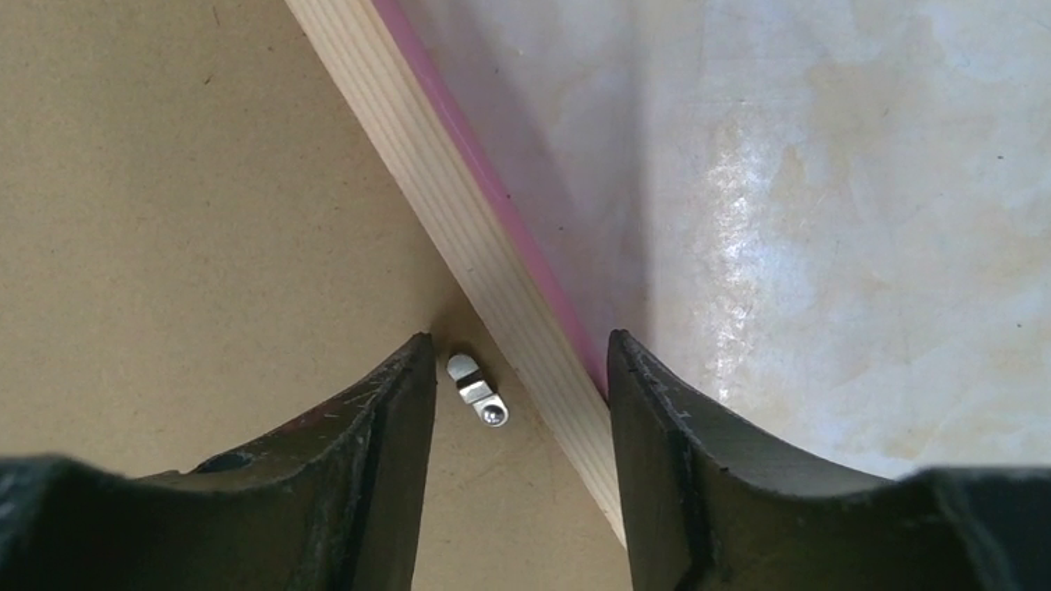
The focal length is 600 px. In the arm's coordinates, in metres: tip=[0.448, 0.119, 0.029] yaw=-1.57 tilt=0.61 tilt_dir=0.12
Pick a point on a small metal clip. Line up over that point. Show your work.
Small metal clip: pixel (478, 395)
Where the gripper would land: (522, 343)
Gap right in the picture ≈ -0.012 m
Gap up in the picture ≈ -0.016 m
Picture right, in the arm's axes = (cos(yaw), sin(yaw)) = (cos(-1.57), sin(-1.57)) = (0.001, -1.000)
Picture up, in the arm's axes = (-sin(yaw), cos(yaw)) = (1.000, 0.001)
Move = gap right × picture right + gap up × picture up = -0.012 × (0.001, -1.000) + (-0.016) × (1.000, 0.001) = (-0.016, 0.012) m
Target = tip + move = (0.448, 0.119) + (-0.016, 0.012) = (0.432, 0.131) m
Length of the move = √((-0.016)² + 0.012²) = 0.02000 m
Already lined up (within 0.02 m)? 0.02000 ≥ 0.02, so no
